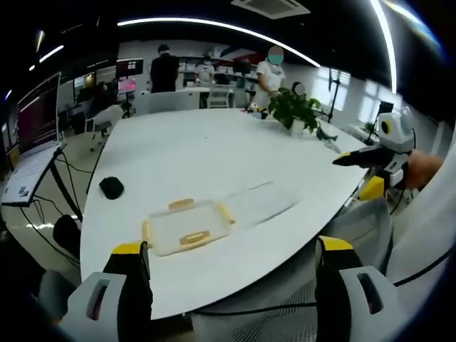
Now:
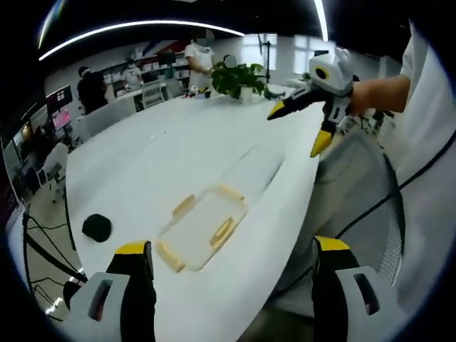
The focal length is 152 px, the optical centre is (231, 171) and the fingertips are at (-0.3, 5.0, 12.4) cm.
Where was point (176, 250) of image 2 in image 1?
[154, 232]
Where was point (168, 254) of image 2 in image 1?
[147, 232]
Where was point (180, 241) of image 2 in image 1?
[160, 229]
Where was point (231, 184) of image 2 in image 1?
[230, 206]
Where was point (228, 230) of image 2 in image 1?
[201, 240]
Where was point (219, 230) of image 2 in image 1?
[191, 235]
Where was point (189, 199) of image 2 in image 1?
[186, 201]
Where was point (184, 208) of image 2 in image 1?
[180, 207]
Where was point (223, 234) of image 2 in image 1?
[194, 241]
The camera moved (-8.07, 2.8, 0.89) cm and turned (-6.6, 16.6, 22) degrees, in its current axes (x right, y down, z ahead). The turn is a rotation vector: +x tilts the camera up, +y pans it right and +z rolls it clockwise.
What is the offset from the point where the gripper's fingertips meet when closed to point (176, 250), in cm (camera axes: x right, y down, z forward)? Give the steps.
Match in image 1: (154, 232)
Lens distortion: significant, but it mostly cancels in the depth
With the camera's turn undone = (154, 232) rotated by (6.6, -16.6, -22) degrees = (127, 258)
Disparity in x = 127 - 176 = -49 px
Pixels from centre = 127 - 231 = -104 px
Depth = (focal length × move right - pixels from centre × move ahead) / disparity = (152 × (-8.07) - (-104) × 0.89) / (-49) = (-1226.64 - (-92.56)) / (-49) = -1134.08 / (-49) = 23.1 cm
Right of the camera ≈ -9.9 cm
Down from the camera ≈ 13.9 cm
From the fingertips = (right, down, depth) - fingertips = (-9.9, 13.9, 23.1) - (-0.3, 5.0, 12.4) = (-9.6, 8.9, 10.7) cm
Between the fingers? no
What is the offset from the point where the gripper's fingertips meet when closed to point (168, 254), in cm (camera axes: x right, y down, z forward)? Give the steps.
Match in image 1: (147, 232)
Lens distortion: significant, but it mostly cancels in the depth
With the camera's turn undone = (147, 232) rotated by (6.6, -16.6, -22) degrees = (119, 262)
Disparity in x = 119 - 168 = -49 px
Pixels from centre = 119 - 231 = -112 px
Depth = (focal length × move right - pixels from centre × move ahead) / disparity = (152 × (-8.07) - (-112) × 0.89) / (-49) = (-1226.64 - (-99.68)) / (-49) = -1126.96 / (-49) = 23.0 cm
Right of the camera ≈ -11.6 cm
Down from the camera ≈ 15.0 cm
From the fingertips = (right, down, depth) - fingertips = (-11.6, 15.0, 23.0) - (-0.3, 5.0, 12.4) = (-11.3, 10.0, 10.6) cm
Between the fingers? no
